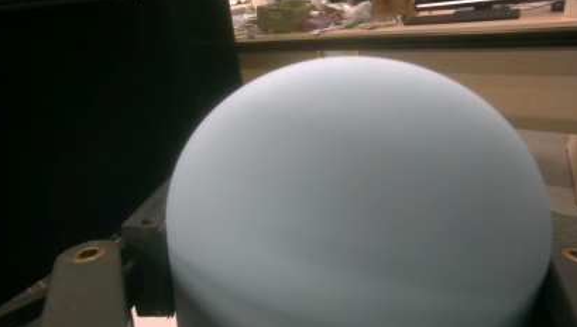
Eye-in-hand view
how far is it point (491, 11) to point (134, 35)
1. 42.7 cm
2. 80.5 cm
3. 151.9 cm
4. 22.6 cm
3
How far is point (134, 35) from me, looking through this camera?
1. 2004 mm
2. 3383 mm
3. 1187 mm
3
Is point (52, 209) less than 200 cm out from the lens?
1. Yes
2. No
1
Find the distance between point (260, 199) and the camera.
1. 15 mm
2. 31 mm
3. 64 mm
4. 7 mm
3
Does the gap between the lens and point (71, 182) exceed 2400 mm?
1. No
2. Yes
1
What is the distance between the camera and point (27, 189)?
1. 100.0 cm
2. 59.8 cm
1
